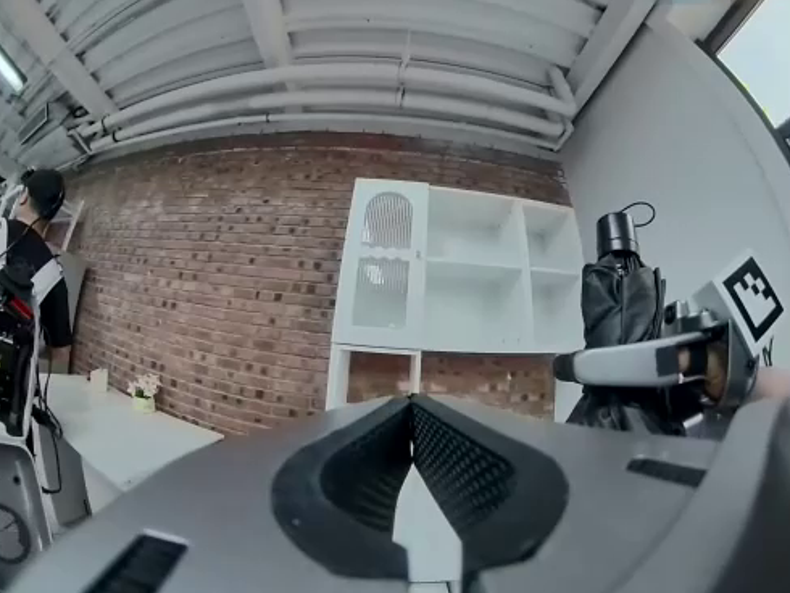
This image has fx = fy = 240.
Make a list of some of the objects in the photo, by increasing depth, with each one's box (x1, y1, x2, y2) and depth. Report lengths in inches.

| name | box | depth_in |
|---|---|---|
| black cap | [597, 211, 638, 259] | 7.5 |
| white display cabinet | [327, 179, 584, 408] | 36.9 |

